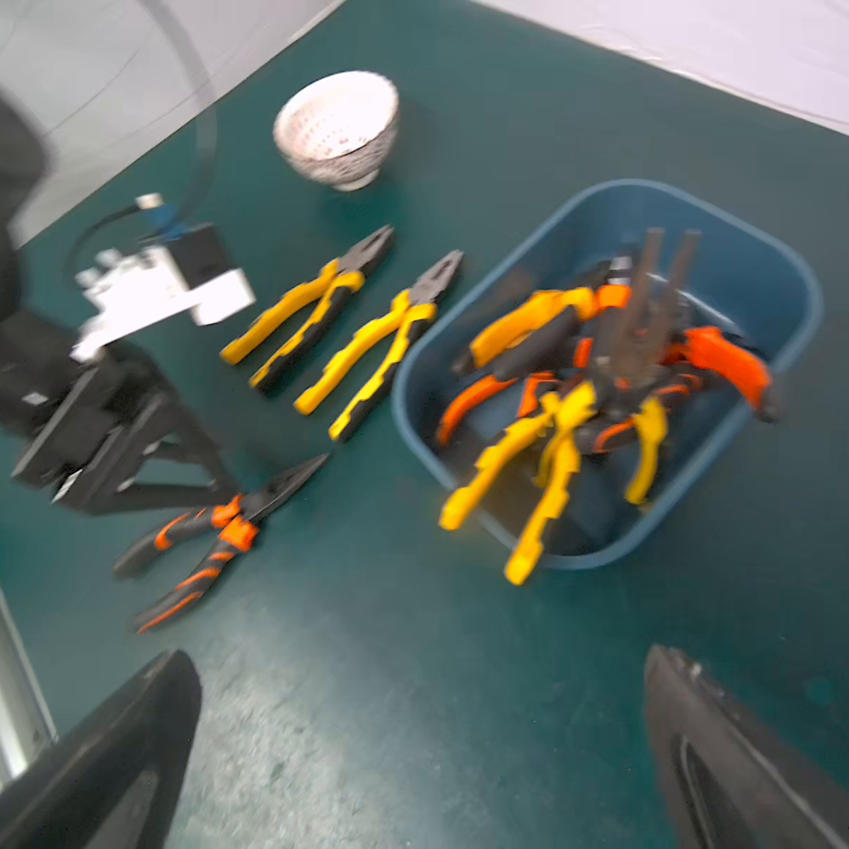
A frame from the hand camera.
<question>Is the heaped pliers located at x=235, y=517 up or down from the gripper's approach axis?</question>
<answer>down</answer>
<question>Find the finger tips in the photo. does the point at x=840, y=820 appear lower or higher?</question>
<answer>lower</answer>
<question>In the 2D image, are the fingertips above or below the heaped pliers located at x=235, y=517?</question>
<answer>below</answer>
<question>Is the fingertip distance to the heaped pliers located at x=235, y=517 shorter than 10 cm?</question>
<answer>no</answer>
